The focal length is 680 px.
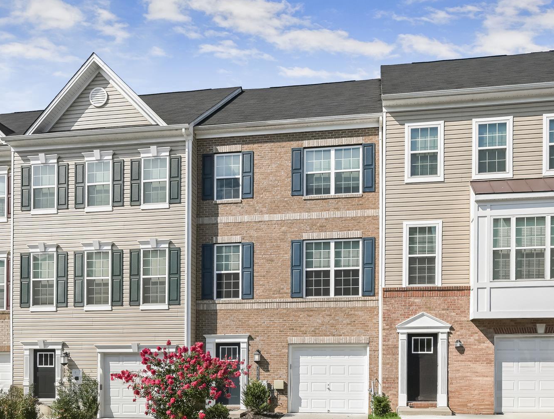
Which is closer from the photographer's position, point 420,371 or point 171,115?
point 420,371

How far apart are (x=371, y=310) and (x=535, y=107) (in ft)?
24.8

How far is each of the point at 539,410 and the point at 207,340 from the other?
10007 mm

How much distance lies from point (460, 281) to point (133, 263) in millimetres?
10164

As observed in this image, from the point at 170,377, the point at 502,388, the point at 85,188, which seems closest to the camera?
the point at 170,377

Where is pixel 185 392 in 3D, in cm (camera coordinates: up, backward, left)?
(-425, -1581, 213)

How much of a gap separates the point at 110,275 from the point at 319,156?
304 inches

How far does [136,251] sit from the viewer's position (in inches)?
859

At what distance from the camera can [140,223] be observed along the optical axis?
21.9 m

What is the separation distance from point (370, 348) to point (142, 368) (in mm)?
7186

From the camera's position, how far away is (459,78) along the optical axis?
21.3 meters

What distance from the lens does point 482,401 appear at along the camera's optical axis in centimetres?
1881

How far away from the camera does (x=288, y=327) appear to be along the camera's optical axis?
20.8m

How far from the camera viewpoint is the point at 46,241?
22.6 meters

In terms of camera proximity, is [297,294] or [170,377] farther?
[297,294]

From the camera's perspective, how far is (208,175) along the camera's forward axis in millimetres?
21975

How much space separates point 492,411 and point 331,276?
6.01m

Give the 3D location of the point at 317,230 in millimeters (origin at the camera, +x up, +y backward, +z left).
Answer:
(-653, -20999, -1241)

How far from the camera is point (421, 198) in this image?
65.0ft

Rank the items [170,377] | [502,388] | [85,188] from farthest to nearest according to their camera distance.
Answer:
[85,188] > [502,388] > [170,377]

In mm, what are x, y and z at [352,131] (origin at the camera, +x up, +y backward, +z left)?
(2410, -21049, -2328)

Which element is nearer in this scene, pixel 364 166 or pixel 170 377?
pixel 170 377

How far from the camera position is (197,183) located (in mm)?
22026
